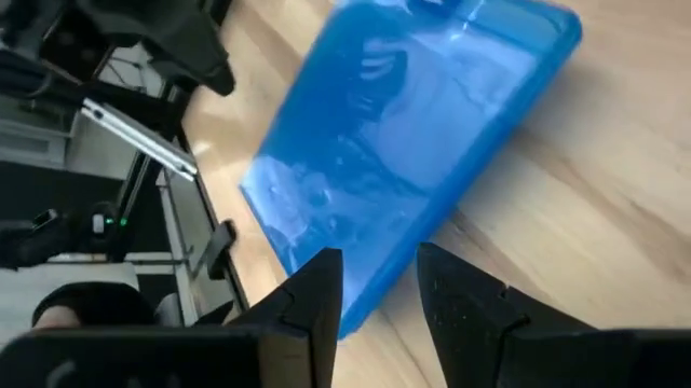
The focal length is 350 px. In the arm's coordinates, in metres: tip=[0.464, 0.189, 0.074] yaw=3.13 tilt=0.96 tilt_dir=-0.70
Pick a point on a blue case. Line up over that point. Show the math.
Blue case: at (425, 74)
Going straight down, the gripper lands at: (492, 257)
Offset right in the image ≈ -0.004 m
Offset up in the image ≈ 0.077 m
Image right, in the arm's axes = (cos(yaw), sin(yaw)) = (cos(3.13), sin(3.13)) = (-1.000, 0.012)
Image up, in the arm's axes = (-sin(yaw), cos(yaw)) = (-0.012, -1.000)
Move = offset right × image right + offset up × image up = -0.004 × (-1.000, 0.012) + 0.077 × (-0.012, -1.000) = (0.003, -0.077) m
New position = tip + move = (0.464, 0.189) + (0.003, -0.077) = (0.467, 0.112) m
Length of the move = √(0.003² + (-0.077)²) = 0.077 m
Lined up before the move (within 0.02 m)? 0.077 ≥ 0.02, so no
